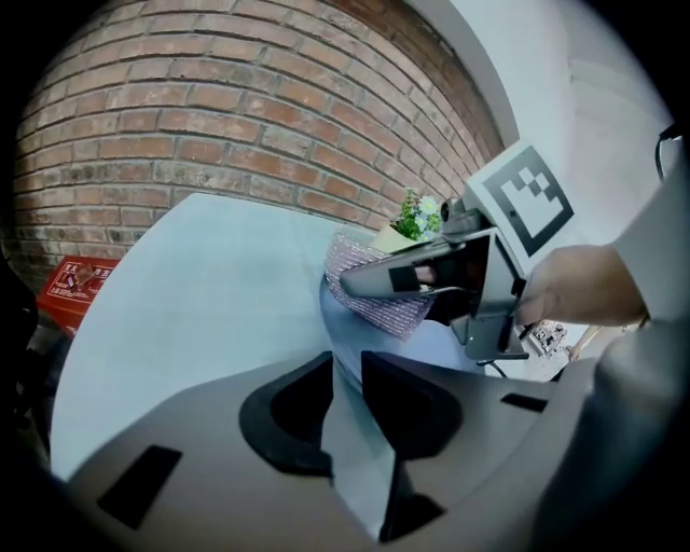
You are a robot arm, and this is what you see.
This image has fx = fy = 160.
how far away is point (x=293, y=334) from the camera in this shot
Around 14.3 centimetres.
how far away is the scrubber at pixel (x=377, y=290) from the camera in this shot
Around 12.7 centimetres.
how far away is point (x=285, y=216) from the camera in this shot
Around 35.2 centimetres.
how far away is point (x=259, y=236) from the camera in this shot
Around 24.4 centimetres.
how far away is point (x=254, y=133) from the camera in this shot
Around 25.5 centimetres.
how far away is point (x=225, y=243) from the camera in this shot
Around 19.6 centimetres.
